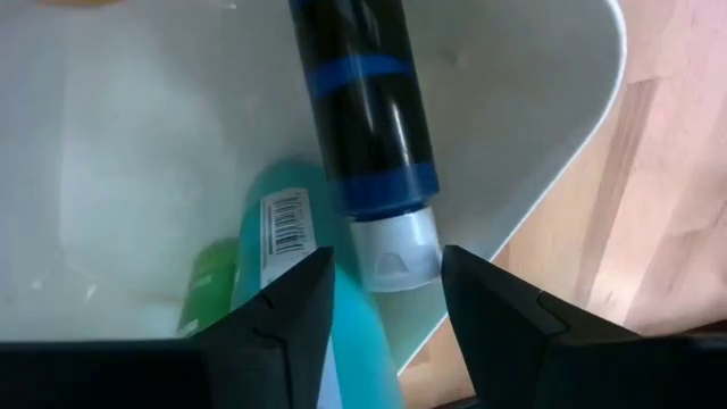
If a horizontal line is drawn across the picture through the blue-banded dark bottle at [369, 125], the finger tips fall below it.
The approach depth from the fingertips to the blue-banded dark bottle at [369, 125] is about 0.6 cm.
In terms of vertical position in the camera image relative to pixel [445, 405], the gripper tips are further up.
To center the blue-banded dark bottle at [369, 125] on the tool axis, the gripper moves 0.8 cm left and 3.9 cm up.
